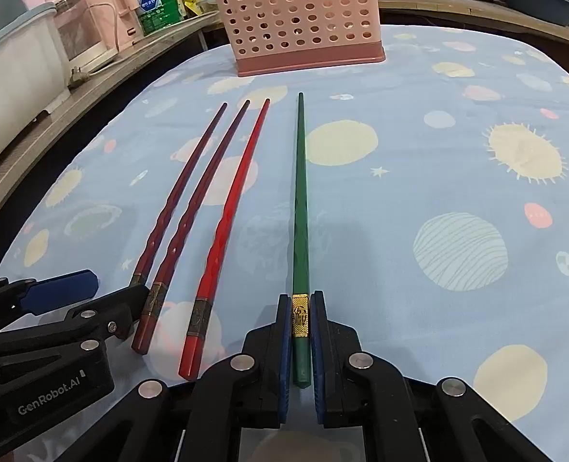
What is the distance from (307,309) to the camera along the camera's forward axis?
4.73 inches

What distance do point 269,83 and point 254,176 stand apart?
15.9 centimetres

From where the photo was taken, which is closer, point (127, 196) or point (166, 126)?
point (127, 196)

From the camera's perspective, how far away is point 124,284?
0.164 metres

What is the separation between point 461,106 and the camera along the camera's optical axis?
0.198m

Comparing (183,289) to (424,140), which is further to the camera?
(424,140)

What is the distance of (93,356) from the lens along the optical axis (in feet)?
0.254

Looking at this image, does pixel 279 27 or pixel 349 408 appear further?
pixel 279 27

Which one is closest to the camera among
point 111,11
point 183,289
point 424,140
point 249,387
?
point 249,387

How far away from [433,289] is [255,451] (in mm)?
100

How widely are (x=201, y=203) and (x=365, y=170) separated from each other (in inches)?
4.19

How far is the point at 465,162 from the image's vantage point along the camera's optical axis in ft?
0.521

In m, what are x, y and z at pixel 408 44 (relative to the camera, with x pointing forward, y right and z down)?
(0.314, 0.159, -0.247)

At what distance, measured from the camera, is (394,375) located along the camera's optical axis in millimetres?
65

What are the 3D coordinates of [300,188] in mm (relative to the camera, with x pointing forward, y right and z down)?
(173, 9, -25)

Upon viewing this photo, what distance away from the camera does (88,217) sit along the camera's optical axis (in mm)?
223

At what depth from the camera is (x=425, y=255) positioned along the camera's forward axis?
12.9cm

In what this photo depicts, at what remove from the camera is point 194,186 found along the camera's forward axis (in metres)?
0.206

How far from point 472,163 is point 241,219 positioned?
14.7cm

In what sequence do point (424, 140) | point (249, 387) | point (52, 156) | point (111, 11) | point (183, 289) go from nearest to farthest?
point (249, 387) < point (183, 289) < point (424, 140) < point (52, 156) < point (111, 11)

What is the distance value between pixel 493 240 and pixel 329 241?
0.085 m

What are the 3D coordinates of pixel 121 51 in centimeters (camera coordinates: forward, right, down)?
(56.4, -41.4, -44.3)

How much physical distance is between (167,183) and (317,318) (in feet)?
0.559
